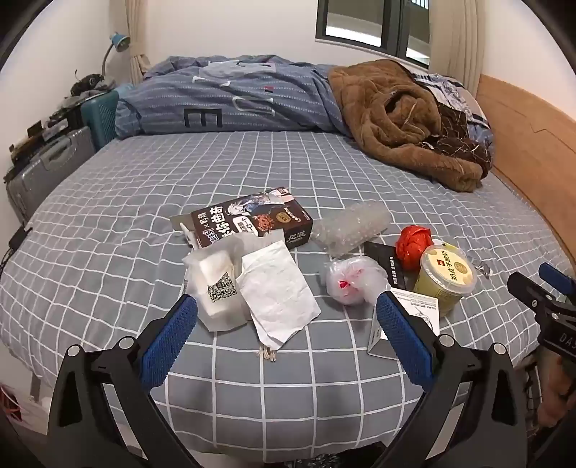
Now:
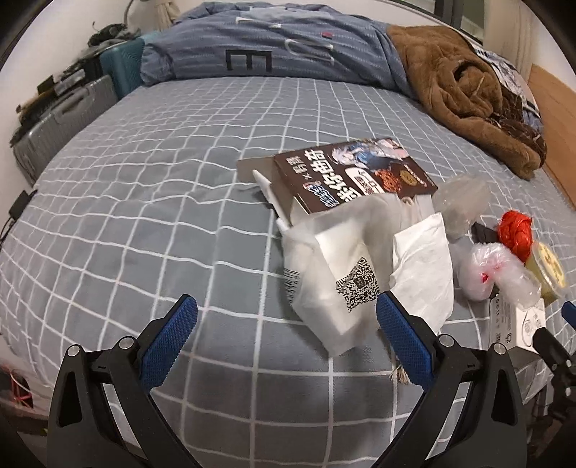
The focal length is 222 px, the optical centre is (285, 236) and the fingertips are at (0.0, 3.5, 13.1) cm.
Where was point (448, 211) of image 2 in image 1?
[328, 237]
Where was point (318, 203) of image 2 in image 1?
[208, 242]
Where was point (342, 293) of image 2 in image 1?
[208, 291]
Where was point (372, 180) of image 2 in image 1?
[249, 223]
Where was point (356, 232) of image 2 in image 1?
[224, 257]
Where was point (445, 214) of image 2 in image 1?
[326, 239]
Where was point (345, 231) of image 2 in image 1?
[218, 257]
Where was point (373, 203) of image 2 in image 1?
[234, 239]
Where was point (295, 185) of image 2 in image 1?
[198, 232]
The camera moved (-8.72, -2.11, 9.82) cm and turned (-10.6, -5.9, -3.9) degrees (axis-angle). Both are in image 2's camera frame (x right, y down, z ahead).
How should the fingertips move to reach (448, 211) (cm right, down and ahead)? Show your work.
Same point in image 1: (328, 237)
Lens distortion: too large to triangulate
Depth ~ 19.6 cm
Right of the camera ~ 18.0 cm
Down from the camera ~ -2.7 cm
From the fingertips = (right, down, depth) - fingertips = (18.0, -2.7, 19.6) - (0.0, 3.5, 13.1) = (18.0, -6.2, 6.5) cm
If I closed now, would that point be between the fingertips? no
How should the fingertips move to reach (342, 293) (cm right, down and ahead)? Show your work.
Same point in image 1: (208, 291)
Lens distortion: too large to triangulate
Depth ~ 12.0 cm
Right of the camera ~ 3.2 cm
Down from the camera ~ 3.2 cm
From the fingertips = (right, down, depth) - fingertips = (3.2, 3.2, 12.0) - (0.0, 3.5, 13.1) = (3.2, -0.3, -1.1) cm
If I closed now, would that point be between the fingertips? maybe
